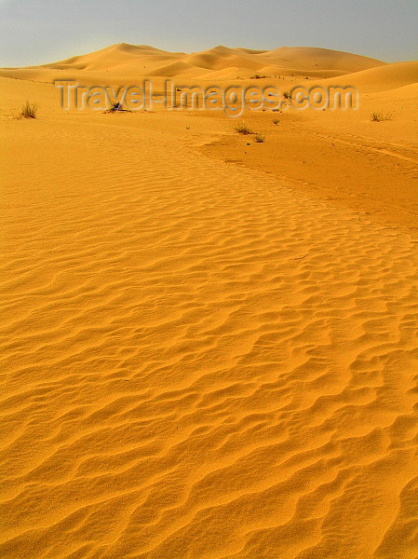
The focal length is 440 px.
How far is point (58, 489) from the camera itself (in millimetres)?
2484

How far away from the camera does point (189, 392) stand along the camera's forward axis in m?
3.25

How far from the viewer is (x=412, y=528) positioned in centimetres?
241

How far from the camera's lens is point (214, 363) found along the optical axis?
11.7 ft

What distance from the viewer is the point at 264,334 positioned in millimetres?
4012

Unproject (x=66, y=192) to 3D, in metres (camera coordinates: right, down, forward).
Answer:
(-2.38, -1.46, 7.42)

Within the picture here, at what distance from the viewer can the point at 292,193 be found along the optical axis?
920 cm

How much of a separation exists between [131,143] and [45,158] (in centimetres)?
350

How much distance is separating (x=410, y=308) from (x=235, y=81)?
121 feet

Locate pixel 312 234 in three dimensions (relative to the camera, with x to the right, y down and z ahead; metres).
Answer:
(1.55, -0.68, 6.64)

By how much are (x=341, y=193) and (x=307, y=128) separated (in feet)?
35.8

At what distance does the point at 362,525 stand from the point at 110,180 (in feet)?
23.7

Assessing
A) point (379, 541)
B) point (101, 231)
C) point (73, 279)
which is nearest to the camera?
point (379, 541)

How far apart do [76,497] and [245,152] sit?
39.7ft

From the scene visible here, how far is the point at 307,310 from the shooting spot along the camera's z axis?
14.7 feet

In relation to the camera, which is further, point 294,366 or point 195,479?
point 294,366

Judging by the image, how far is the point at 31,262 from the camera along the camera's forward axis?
16.0 ft

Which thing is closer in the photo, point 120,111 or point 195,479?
point 195,479

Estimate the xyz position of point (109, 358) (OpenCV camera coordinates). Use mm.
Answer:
(-789, 623, 3518)

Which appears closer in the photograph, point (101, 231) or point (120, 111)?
point (101, 231)

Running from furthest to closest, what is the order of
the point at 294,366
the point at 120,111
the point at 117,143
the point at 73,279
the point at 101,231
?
the point at 120,111
the point at 117,143
the point at 101,231
the point at 73,279
the point at 294,366

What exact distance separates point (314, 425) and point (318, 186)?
7.92 metres

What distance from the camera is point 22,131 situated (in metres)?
13.0
